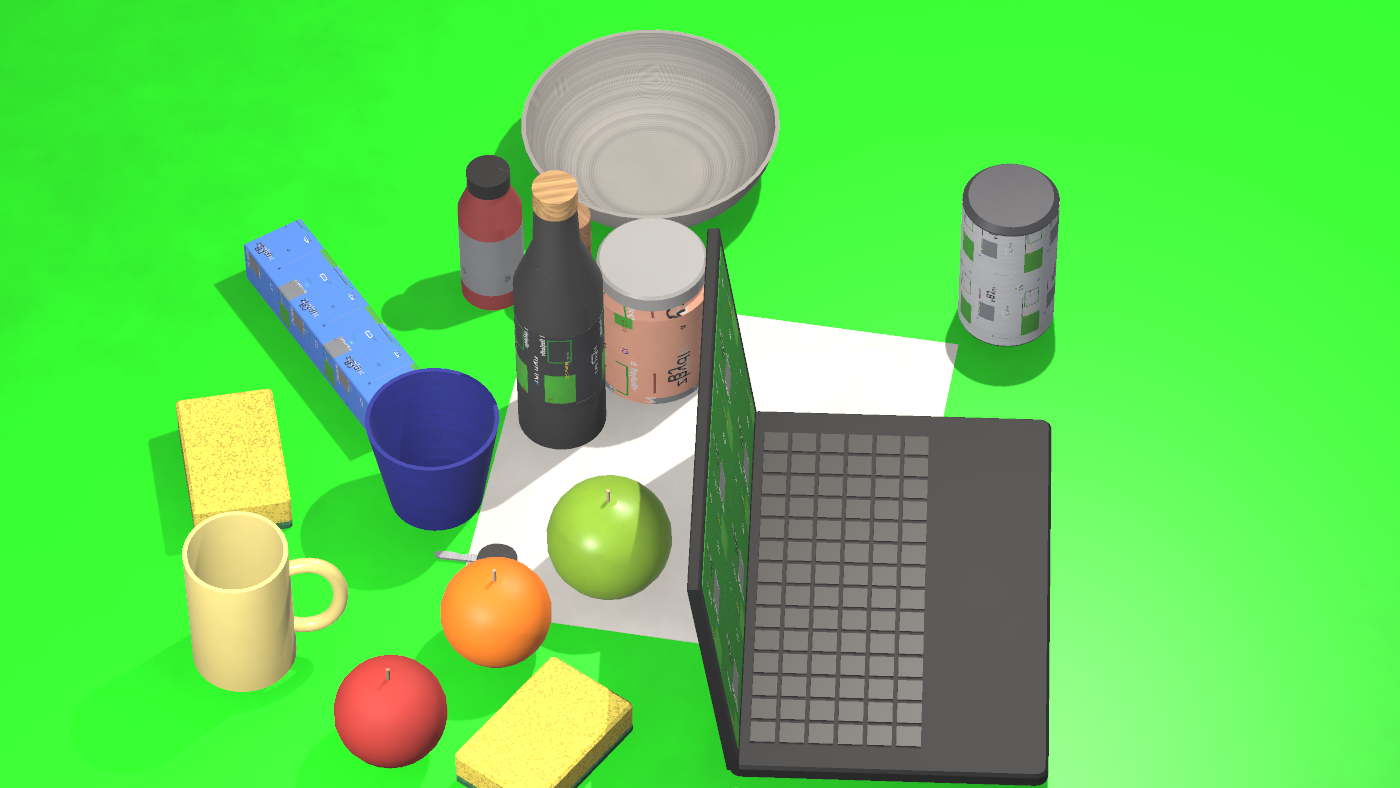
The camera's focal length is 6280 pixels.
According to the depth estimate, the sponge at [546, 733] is 4.1 m from the camera.
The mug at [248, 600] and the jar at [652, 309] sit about 0.4 m from each other.
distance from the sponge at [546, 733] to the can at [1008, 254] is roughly 0.5 m
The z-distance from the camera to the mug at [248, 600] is 4.1 m.
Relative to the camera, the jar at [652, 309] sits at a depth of 4.2 m.
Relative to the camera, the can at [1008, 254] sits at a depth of 4.2 m.
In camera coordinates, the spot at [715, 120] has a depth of 4.4 m.
